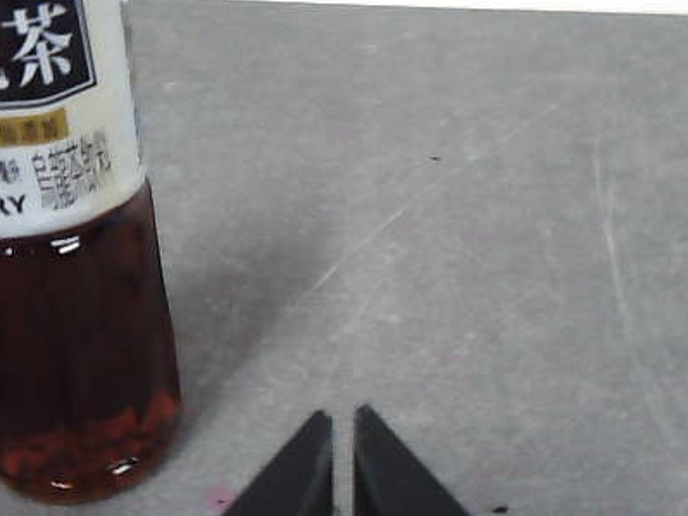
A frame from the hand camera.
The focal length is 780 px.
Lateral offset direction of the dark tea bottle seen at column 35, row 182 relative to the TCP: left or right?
Left, I think.
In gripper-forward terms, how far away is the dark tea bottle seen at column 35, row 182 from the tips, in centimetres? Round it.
About 7 centimeters along the axis.
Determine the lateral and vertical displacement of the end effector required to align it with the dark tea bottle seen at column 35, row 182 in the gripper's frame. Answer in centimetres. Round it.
Shift 7 centimeters to the left and 2 centimeters up.
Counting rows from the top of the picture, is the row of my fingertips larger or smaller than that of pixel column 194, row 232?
The row number is larger for the fingertips.
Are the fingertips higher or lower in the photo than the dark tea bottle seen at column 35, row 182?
The fingertips are lower in the photo.
